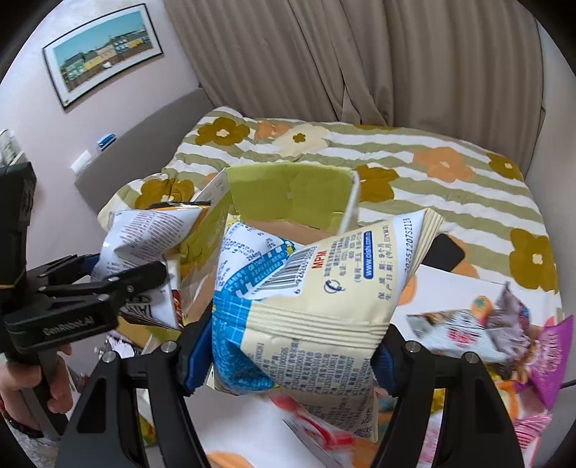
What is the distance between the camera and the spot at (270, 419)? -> about 8.8 inches
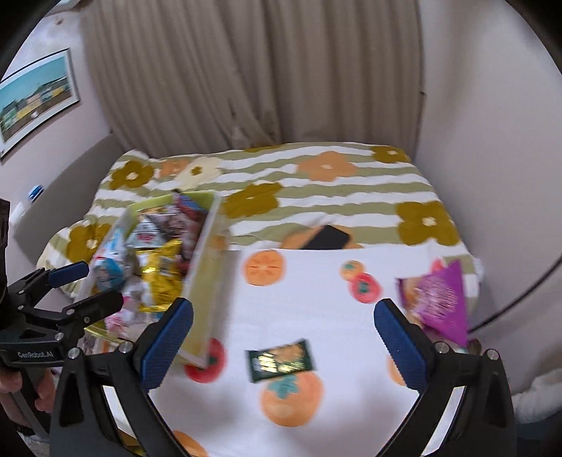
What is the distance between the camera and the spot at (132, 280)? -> about 13.0 inches
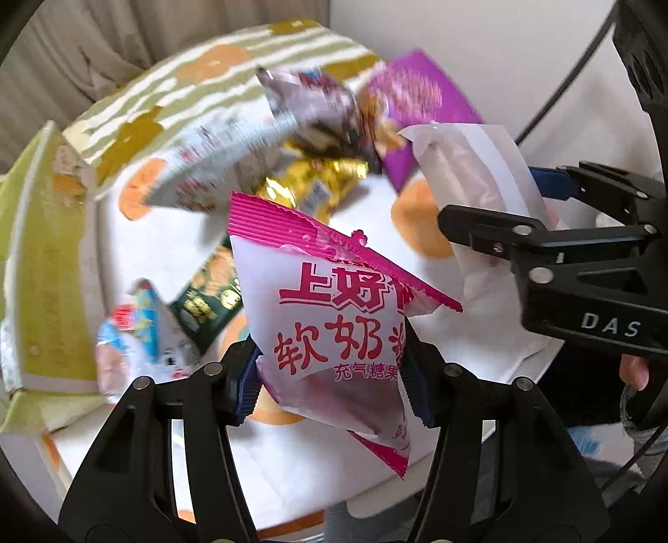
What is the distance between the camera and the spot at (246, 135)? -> about 5.7 inches
